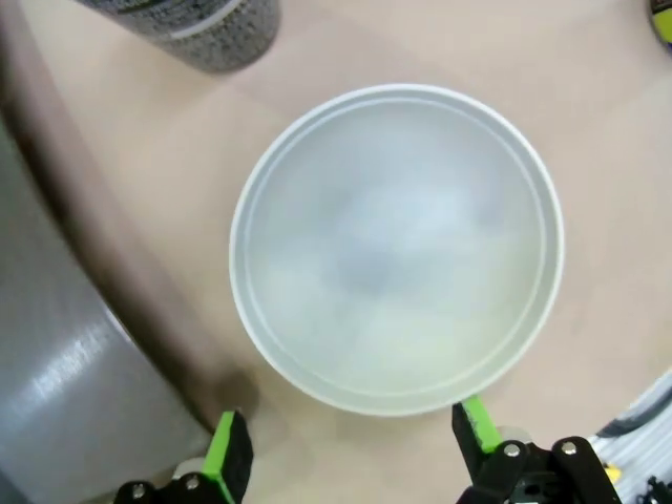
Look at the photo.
> Depth-wise, the spot at pixel (559,335) or the spot at pixel (187,231): which comes first? Answer in a sentence.
The closer one is the spot at pixel (187,231).
> Could you estimate how far the bowl near (398,247) is from the camera? Tell me briefly.
Close to 15.2 centimetres.
> i need the depth for the spot at pixel (389,273)
Tell me briefly.
About 15.5 centimetres from the camera.
> Depth to the spot at pixel (594,137), please. Tell me briefly.
Approximately 16.0 centimetres.
> What is the true 3D distance from the spot at pixel (594,137) to the bowl near (398,247)? Answer in a sentence.
I'd say 12.9 centimetres.
> Measure the straight-line distance from the spot at pixel (195,242) to the spot at pixel (103,135). Tell me briefly.
Roughly 6.2 centimetres.
> please estimate depth for the spot at pixel (22,114)
Answer in a sentence.
It's roughly 12.6 centimetres from the lens.
